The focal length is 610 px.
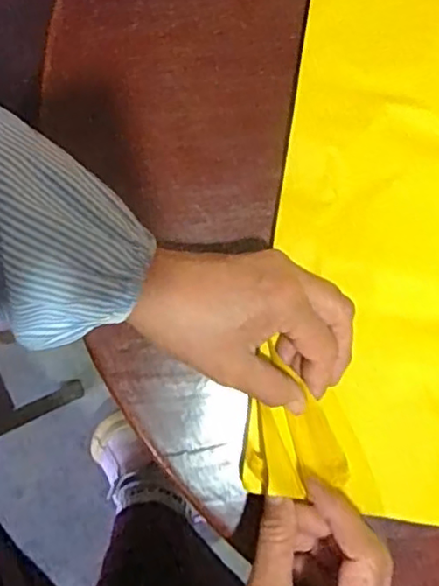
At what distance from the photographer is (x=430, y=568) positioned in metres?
0.416

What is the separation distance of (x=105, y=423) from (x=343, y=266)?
0.517 meters

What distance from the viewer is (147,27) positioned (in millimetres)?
407

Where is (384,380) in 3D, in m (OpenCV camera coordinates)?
(0.104, 0.050, 0.403)

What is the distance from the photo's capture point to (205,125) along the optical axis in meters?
0.411

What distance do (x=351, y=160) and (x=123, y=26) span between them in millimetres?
187

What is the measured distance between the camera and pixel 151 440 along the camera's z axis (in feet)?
1.336

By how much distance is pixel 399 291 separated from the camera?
15.99 inches

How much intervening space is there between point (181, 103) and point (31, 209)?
5.96 inches

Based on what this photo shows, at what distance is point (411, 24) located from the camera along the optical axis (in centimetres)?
40.3

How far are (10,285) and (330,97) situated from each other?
0.244 metres

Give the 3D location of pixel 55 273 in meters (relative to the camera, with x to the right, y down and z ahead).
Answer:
(-0.085, -0.013, 0.317)

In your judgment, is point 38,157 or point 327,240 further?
point 327,240

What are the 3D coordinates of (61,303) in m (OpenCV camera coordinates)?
(-0.082, 0.002, 0.319)

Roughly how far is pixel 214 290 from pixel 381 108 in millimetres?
182

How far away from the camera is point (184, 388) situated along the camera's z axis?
1.330 feet

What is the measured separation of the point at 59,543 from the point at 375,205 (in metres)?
0.727

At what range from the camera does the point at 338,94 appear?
0.404 meters

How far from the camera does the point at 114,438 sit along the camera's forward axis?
808 mm

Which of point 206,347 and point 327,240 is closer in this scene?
point 206,347
